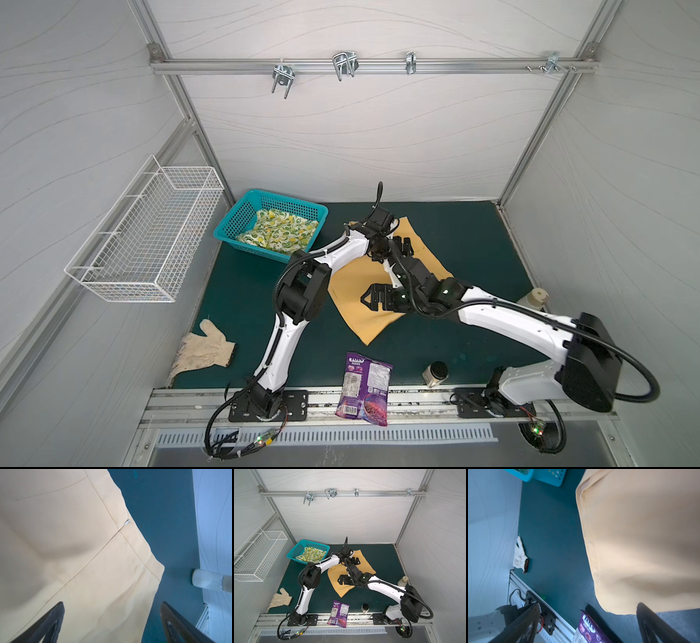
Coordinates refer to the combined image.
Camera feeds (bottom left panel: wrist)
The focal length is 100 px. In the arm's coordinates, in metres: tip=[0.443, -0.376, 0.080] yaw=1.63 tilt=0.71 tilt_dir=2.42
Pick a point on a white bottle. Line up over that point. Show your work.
White bottle: at (209, 581)
Spot straight below the gripper: (88, 589)
Error right in the picture ≈ 0.389 m
Error up in the picture ≈ -0.033 m, after correcting for the viewing angle (in raw pixels, the point is above the landing spot)
Picture right, in the arm's axes = (cos(yaw), sin(yaw)) = (cos(1.63), sin(1.63)) = (-0.059, 0.998)
Picture up, in the arm's axes = (-sin(yaw), cos(yaw)) = (-0.998, -0.059)
Move = error right × picture right + error up × picture up = 0.389 × (-0.059, 0.998) + (-0.033) × (-0.998, -0.059) = (0.010, 0.390) m
Goal = tip + move = (0.443, -0.376) + (0.010, 0.390) = (0.453, 0.014) m
Length of the move = √(0.010² + 0.390²) = 0.390 m
Lined up before moving (within 0.02 m)? 0.390 ≥ 0.02, so no
